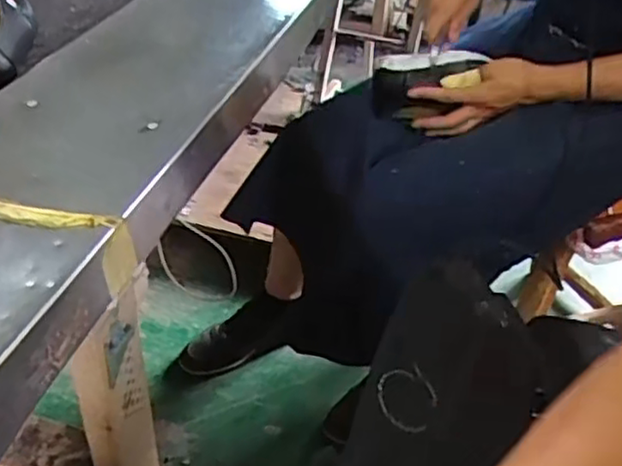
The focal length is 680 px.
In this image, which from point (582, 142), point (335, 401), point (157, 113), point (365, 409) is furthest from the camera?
point (335, 401)

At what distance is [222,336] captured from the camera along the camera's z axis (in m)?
1.292

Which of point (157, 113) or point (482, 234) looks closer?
point (157, 113)

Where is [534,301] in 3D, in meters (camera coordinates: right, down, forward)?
(0.384, 0.117, 1.190)

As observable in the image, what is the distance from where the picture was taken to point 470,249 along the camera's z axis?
3.188 feet

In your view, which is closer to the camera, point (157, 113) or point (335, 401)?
point (157, 113)

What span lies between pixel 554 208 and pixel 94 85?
617 millimetres

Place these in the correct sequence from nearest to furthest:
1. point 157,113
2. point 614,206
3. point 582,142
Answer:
point 157,113 < point 582,142 < point 614,206

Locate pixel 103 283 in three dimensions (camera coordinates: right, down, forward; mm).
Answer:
(-152, 37, 493)

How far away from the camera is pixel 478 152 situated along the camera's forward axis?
3.012ft

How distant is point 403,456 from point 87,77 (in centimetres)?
48.5

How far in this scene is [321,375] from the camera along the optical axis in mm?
1269

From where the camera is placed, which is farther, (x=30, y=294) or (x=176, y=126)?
(x=176, y=126)

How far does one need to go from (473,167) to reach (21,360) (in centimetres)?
63.2

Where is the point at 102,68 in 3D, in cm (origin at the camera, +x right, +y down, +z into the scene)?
(-22.6, -17.9, 72.9)

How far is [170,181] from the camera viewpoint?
735 mm

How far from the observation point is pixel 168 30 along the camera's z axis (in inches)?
31.75

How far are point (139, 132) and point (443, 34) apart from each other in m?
0.605

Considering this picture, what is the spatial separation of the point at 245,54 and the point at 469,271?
0.351 m

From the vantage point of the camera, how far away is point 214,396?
1248 mm

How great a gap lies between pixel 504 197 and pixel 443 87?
0.186 meters

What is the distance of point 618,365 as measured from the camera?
38.0cm

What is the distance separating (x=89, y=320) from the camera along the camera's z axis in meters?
0.481
